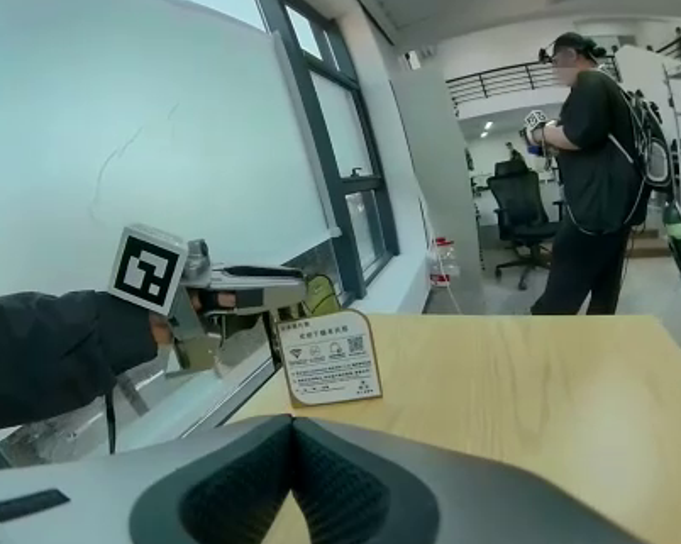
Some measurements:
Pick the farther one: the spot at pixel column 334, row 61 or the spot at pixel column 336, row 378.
spot at pixel column 334, row 61
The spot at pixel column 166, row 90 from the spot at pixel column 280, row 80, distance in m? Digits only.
0.739
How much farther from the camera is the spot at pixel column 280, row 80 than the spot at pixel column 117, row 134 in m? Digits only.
0.685
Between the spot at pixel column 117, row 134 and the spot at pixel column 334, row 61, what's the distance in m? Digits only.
2.073
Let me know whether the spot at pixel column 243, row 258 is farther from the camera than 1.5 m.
Nope.
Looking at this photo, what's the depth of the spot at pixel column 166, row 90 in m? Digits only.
0.649
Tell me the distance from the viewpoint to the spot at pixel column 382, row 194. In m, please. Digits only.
2.200
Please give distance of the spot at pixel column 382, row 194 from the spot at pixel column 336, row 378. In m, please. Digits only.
2.084
